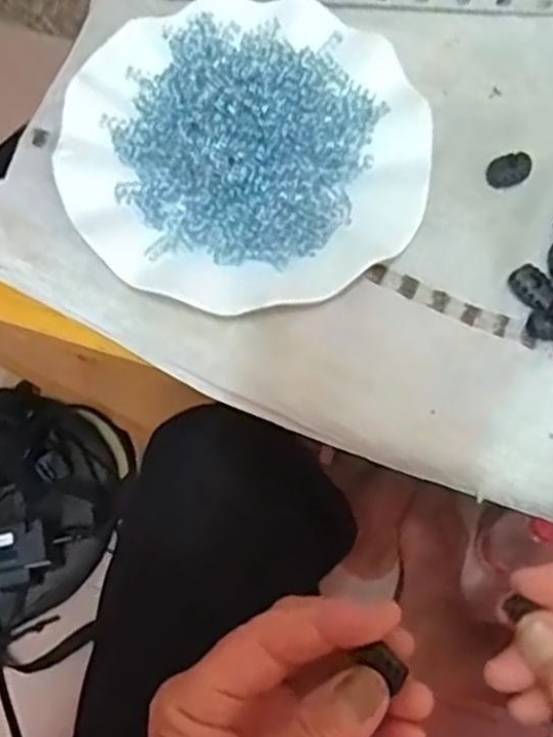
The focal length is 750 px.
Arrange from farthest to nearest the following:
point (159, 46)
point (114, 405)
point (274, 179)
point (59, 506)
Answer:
point (59, 506) → point (114, 405) → point (159, 46) → point (274, 179)

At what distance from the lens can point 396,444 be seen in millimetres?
348

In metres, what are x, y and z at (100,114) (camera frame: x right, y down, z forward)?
(-0.090, -0.130, 0.391)

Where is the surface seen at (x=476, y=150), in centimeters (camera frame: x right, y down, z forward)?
(10.5, -11.4, 40.0)

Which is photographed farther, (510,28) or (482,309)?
(510,28)

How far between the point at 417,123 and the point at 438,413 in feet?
0.480

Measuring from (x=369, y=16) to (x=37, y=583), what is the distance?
2.172 ft

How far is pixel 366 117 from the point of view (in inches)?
15.45

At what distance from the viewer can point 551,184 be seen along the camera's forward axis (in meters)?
0.389

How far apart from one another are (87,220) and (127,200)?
2.4cm

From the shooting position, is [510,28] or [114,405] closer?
[510,28]

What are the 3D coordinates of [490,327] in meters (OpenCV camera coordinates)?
(0.103, -0.020, 0.365)

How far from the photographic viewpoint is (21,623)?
808 mm

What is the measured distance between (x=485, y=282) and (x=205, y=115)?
0.159 metres

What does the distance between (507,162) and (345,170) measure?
8.5cm

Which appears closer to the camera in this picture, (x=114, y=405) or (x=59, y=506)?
(x=114, y=405)

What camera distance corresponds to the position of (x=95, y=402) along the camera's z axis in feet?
2.428

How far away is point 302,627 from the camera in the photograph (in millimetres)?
248

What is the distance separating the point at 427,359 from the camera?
35.8cm

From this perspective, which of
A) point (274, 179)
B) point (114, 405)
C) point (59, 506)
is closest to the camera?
point (274, 179)

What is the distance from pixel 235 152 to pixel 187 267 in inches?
2.33

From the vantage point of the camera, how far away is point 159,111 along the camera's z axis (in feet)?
1.286

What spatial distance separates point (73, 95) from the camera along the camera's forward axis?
1.280 feet
